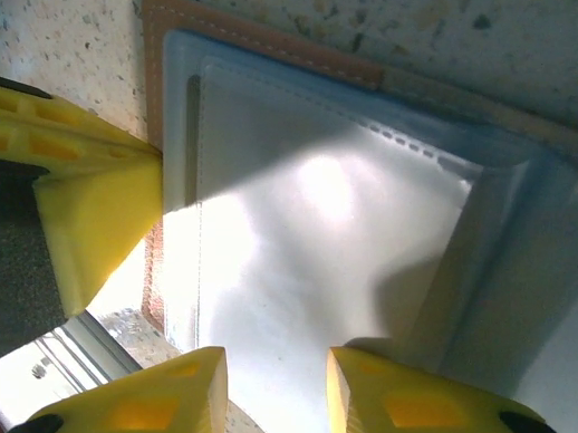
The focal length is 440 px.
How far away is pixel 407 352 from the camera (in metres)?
0.082

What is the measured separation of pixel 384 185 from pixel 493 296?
2.4 cm

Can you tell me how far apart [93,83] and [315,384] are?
0.101 meters

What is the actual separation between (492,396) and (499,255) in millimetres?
22

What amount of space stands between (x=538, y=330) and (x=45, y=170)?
0.285ft

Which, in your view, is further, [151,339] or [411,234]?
[151,339]

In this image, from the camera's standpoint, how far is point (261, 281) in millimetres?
100

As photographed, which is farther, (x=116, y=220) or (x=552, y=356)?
(x=116, y=220)

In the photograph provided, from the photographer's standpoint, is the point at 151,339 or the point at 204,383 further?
the point at 151,339

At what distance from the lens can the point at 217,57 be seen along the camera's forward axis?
8.4cm

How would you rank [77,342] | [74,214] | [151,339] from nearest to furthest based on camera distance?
[74,214] → [151,339] → [77,342]

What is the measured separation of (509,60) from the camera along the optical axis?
61 millimetres

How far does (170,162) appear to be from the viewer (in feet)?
0.338

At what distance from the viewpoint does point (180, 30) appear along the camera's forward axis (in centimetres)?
9.1

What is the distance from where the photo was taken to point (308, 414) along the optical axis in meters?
0.111

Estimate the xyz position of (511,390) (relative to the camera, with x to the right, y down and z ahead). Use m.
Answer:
(0.037, 0.029, 0.075)

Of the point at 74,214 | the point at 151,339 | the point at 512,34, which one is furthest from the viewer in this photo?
the point at 151,339

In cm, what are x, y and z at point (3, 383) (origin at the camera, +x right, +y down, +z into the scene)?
(-29.2, 17.1, 43.5)

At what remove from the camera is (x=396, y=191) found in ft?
0.228

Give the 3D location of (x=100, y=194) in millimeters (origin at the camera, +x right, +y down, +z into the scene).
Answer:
(-38, -4, 87)

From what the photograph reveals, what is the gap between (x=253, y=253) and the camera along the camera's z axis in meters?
0.098

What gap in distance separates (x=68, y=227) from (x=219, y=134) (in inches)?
1.37

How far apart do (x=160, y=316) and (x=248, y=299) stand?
6.5 cm
